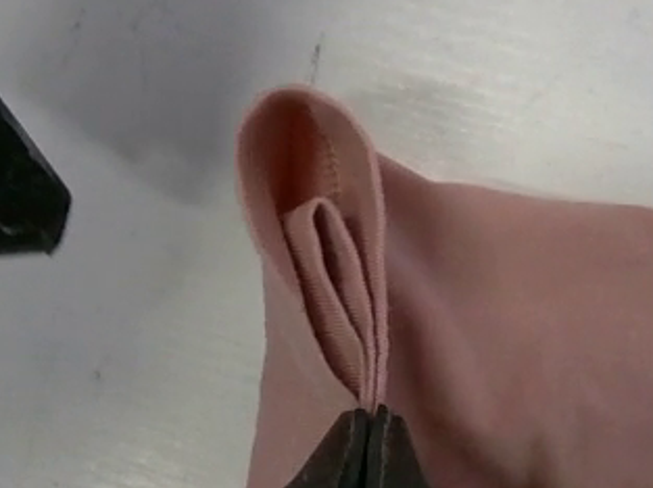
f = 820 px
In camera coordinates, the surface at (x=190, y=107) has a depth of 21.5 cm.
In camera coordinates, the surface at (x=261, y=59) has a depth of 21.2 cm.
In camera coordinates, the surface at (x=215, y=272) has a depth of 20.8 cm.
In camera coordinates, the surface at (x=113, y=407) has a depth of 21.0 cm.
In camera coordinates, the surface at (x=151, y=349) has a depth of 21.0 cm.
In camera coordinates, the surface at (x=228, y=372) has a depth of 20.5 cm.
